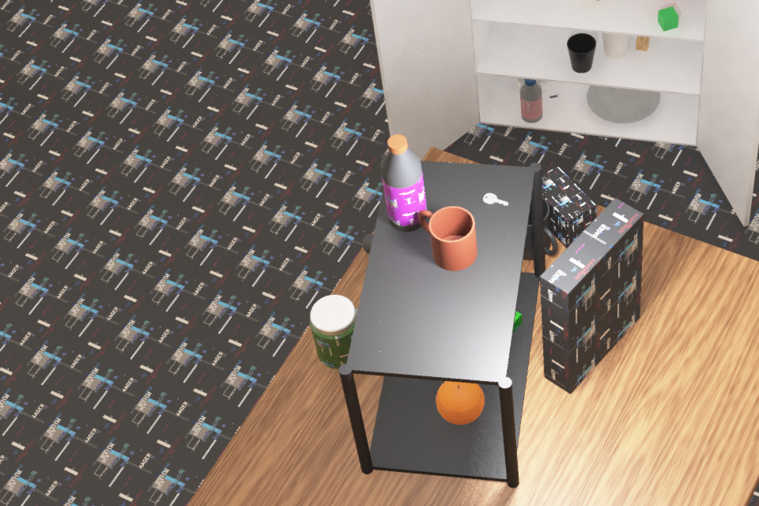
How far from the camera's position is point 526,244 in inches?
115.52

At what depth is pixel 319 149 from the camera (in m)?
4.436

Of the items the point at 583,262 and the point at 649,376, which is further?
the point at 649,376

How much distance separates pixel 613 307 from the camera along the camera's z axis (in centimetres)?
274.2

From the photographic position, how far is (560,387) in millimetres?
2795

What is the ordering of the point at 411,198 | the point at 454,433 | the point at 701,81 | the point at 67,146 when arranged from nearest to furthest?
1. the point at 411,198
2. the point at 454,433
3. the point at 701,81
4. the point at 67,146

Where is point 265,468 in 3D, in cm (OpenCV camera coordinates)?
(-19.5, 36.7, 276.2)

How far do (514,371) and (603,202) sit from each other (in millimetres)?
1487

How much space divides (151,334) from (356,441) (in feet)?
5.120

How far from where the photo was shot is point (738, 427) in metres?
2.714

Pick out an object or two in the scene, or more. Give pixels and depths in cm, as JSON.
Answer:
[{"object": "key", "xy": [493, 200], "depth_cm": 266.5}, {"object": "box", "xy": [591, 295], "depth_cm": 263.4}]

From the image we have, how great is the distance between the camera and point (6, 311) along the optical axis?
4.210 meters

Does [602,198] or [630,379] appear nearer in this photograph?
[630,379]

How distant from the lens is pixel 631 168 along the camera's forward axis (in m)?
4.279

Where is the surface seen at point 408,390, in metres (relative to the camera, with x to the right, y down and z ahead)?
(0.050, 0.240, 2.815)

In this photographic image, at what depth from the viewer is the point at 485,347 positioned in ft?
8.187

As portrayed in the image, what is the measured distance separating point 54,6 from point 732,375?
2.815m

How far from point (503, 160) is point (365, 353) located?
1909 mm
